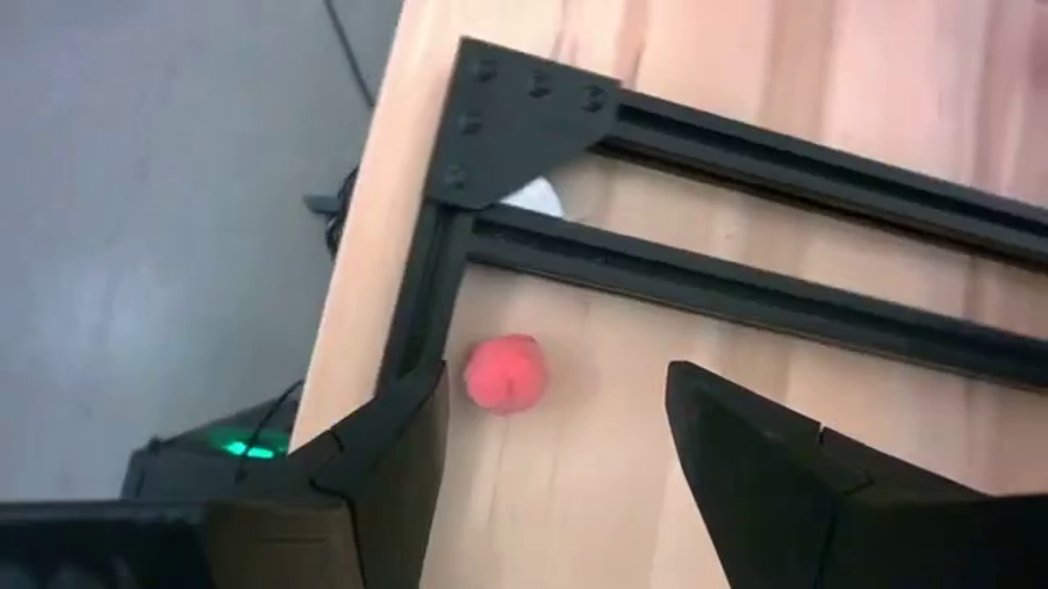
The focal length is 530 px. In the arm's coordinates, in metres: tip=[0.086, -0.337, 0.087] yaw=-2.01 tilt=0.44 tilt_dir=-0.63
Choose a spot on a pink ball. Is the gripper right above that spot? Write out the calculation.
Pink ball: at (503, 367)
Going straight down, the gripper lands at: (530, 365)
Offset right in the picture ≈ -0.009 m
Offset up in the picture ≈ -0.001 m
Picture right, in the arm's axes = (cos(yaw), sin(yaw)) = (cos(-2.01), sin(-2.01)) = (-0.425, -0.905)
Picture up, in the arm's axes = (-sin(yaw), cos(yaw)) = (0.905, -0.425)
Move = offset right · picture right + offset up · picture up = -0.009 · (-0.425, -0.905) + (-0.001) · (0.905, -0.425) = (0.003, 0.009) m
Goal = tip + move = (0.086, -0.337) + (0.003, 0.009) = (0.089, -0.328) m
Distance to move = √(0.003² + 0.009²) = 0.009 m
Lined up (within 0.02 m)? 0.009 < 0.02, so yes
